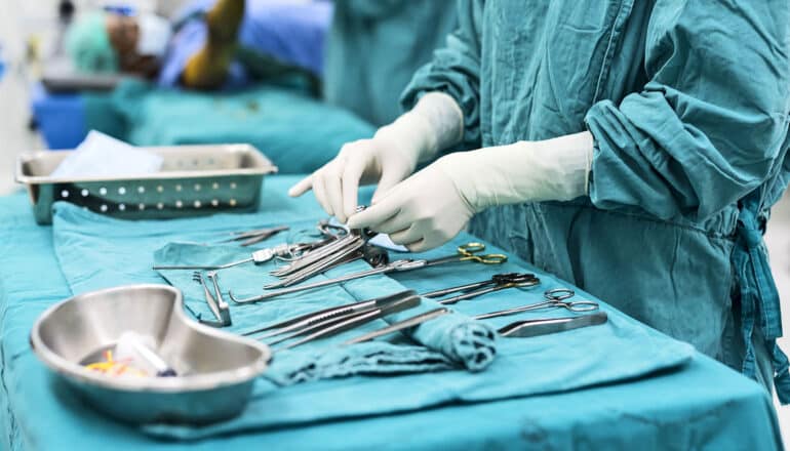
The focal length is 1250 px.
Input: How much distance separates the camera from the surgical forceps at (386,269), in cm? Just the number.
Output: 119.8
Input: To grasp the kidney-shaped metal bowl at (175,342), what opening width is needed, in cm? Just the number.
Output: 10.6
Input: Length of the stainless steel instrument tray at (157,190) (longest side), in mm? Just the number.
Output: 296
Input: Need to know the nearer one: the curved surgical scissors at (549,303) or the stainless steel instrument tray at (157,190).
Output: curved surgical scissors
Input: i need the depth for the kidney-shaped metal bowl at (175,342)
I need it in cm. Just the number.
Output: 99.4
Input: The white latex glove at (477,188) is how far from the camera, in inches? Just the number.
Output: 46.1
